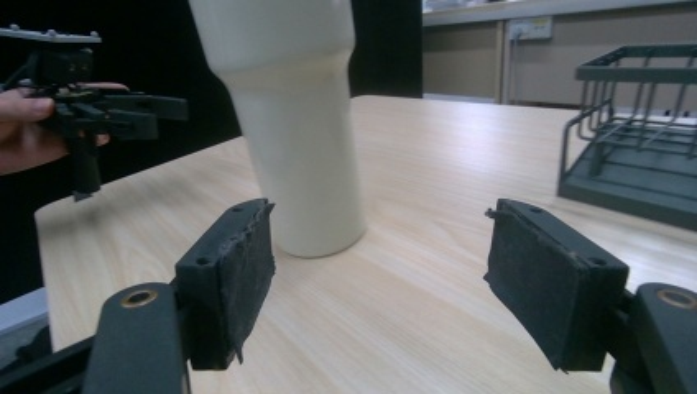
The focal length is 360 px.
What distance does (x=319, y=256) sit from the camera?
0.897ft

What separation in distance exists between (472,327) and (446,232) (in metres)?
0.095

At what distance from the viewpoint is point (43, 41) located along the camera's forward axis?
33.1 cm

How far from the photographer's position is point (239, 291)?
2.90 inches

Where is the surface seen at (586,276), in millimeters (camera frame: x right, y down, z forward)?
(44, 14, 65)

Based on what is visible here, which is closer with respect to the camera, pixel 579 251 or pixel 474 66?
pixel 579 251

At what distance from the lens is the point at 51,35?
0.332 metres

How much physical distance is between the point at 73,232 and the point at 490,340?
1.347ft

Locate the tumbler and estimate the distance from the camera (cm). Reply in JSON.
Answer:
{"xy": [298, 123], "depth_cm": 22.6}

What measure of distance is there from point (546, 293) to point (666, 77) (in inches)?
10.10

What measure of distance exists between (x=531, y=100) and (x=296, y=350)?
172.8 cm

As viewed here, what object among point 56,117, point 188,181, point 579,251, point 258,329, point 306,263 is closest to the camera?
point 579,251

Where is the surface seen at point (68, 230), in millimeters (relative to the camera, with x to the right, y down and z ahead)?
(-297, 35, 377)

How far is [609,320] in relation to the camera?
6.7cm

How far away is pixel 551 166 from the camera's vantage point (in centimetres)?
35.7

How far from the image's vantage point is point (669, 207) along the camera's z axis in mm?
244

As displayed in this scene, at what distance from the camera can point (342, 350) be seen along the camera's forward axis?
19.8 centimetres

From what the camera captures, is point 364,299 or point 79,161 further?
point 79,161
